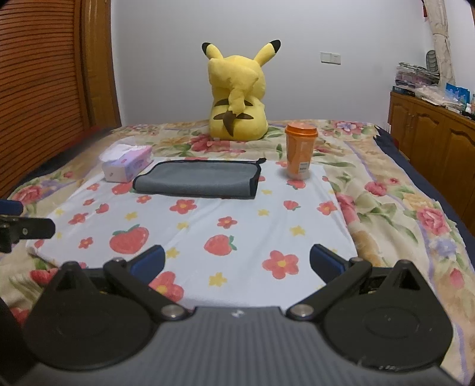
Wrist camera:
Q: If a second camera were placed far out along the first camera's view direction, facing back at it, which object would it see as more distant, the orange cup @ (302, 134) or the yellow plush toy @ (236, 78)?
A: The orange cup.
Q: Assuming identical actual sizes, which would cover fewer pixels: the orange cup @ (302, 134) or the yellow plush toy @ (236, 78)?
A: The yellow plush toy.
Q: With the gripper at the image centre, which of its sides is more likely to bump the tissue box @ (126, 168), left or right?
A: Left.
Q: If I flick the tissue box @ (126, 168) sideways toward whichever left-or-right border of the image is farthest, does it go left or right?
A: Right.
